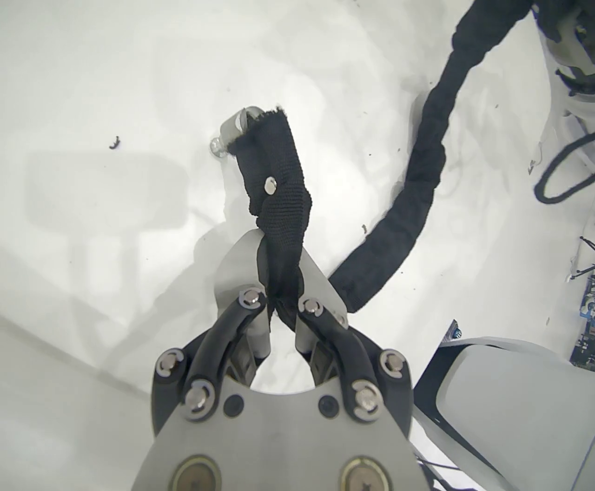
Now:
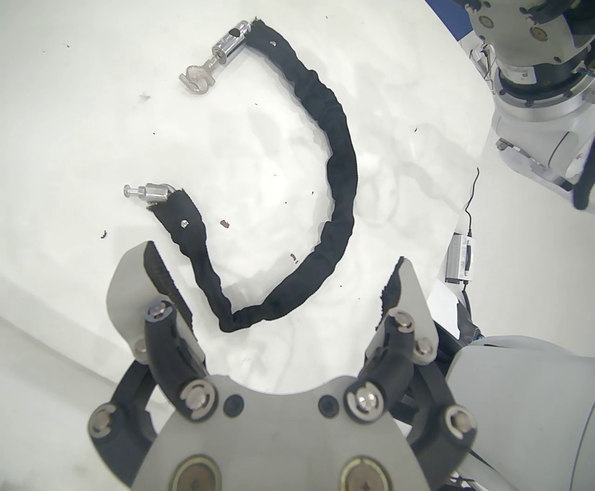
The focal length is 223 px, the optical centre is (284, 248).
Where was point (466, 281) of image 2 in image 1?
hidden
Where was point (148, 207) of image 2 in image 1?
moved
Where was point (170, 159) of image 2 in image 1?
[236, 44]
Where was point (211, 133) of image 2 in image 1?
[299, 24]
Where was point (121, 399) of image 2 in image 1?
on the gripper
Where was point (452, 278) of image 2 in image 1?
hidden
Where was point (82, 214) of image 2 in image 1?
[81, 100]
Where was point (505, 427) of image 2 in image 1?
[511, 429]
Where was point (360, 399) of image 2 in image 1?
on the gripper
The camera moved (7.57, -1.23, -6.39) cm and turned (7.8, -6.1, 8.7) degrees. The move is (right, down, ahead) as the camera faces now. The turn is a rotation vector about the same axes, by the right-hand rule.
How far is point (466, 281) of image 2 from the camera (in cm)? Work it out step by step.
In image 1: hidden, so can't triangulate
Estimated depth ~ 121.0 cm
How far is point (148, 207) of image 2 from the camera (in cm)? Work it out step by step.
In image 1: it moved, so can't triangulate
Estimated depth ~ 18.9 cm
